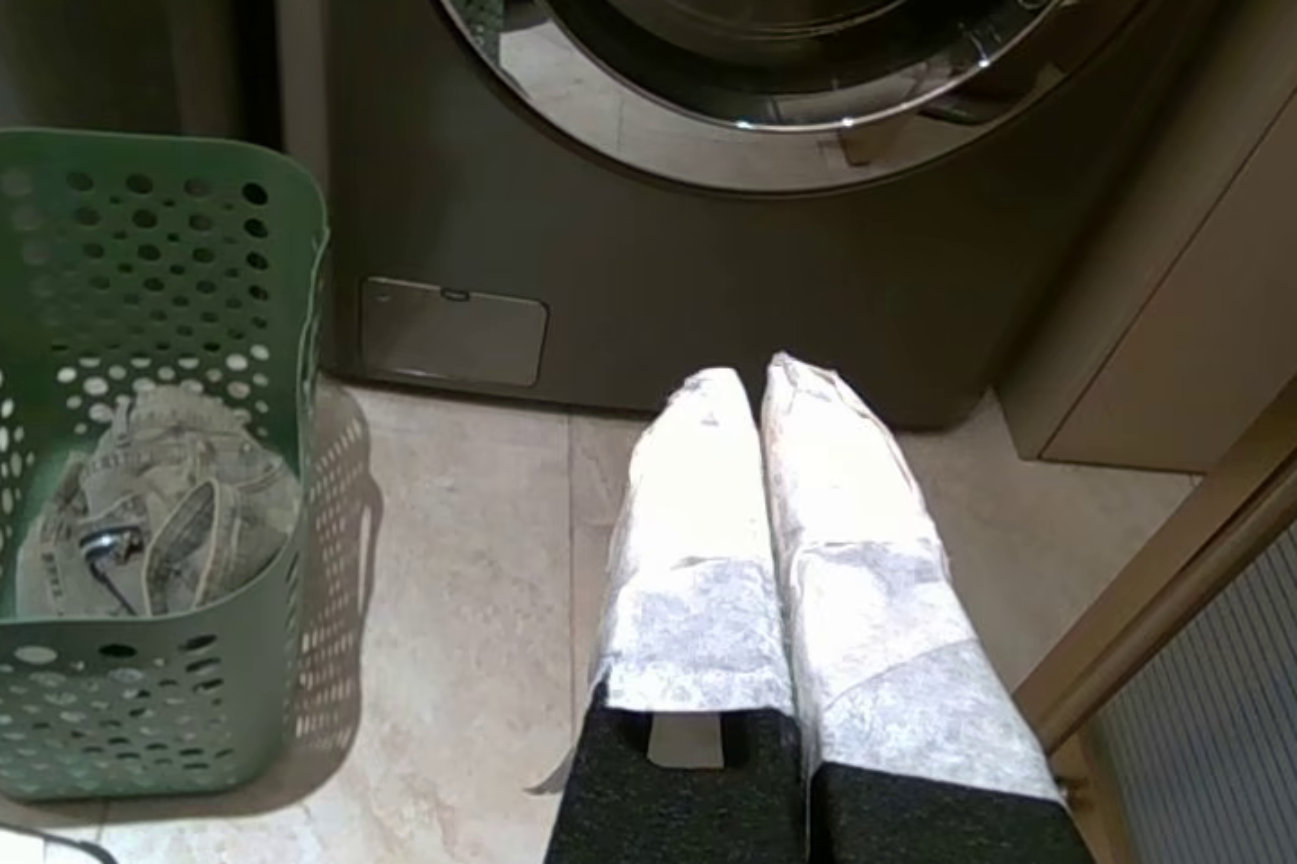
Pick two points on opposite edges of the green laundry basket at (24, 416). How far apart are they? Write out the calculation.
True span ≈ 44.2 cm
Opposite edges: (3, 792), (41, 132)
Span in the image = √((41 − 3)² + (792 − 132)²) = 661 px
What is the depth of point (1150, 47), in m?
0.84
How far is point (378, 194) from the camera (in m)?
0.91
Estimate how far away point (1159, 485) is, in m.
1.22
